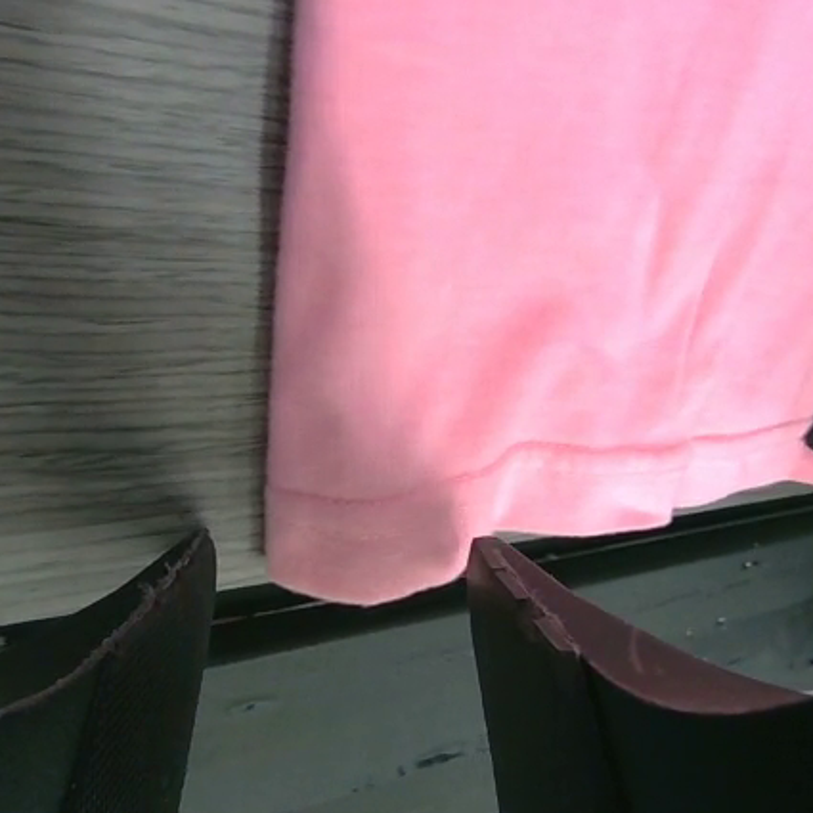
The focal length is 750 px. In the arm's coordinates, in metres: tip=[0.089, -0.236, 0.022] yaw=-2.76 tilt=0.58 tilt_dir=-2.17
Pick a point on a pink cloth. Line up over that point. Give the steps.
Pink cloth: pixel (603, 240)
Where the gripper would land: (332, 540)
Error right in the picture ≈ 0.065 m
Error up in the picture ≈ 0.052 m
Picture right, in the arm's axes = (cos(yaw), sin(yaw)) = (cos(-2.76), sin(-2.76)) = (-0.928, -0.372)
Picture up, in the arm's axes = (-sin(yaw), cos(yaw)) = (0.372, -0.928)
Move = error right × picture right + error up × picture up = 0.065 × (-0.928, -0.372) + 0.052 × (0.372, -0.928) = (-0.041, -0.072) m
Target = tip + move = (0.089, -0.236) + (-0.041, -0.072) = (0.048, -0.308) m
Distance to move = √((-0.041)² + (-0.072)²) = 0.083 m
Lined up already (within 0.02 m)? 0.083 ≥ 0.02, so no
